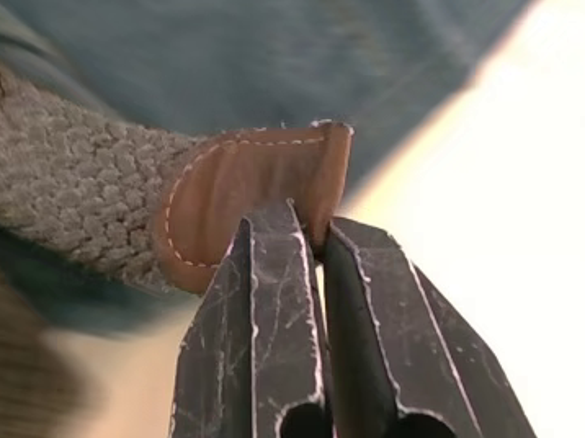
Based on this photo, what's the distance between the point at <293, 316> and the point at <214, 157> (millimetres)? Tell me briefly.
Taking depth into account, the point at <293, 316> and the point at <214, 157> are 57 mm apart.
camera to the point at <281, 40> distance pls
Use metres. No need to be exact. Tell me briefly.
The camera sees the point at <281, 40> at a depth of 0.23 m.
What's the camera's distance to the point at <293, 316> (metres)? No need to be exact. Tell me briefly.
The z-distance from the camera to the point at <293, 316> is 0.07 m.
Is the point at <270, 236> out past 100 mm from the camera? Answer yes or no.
no
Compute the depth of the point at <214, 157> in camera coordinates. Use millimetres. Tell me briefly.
Measured from the camera, the point at <214, 157> is 120 mm away.
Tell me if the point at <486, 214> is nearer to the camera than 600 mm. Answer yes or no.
yes
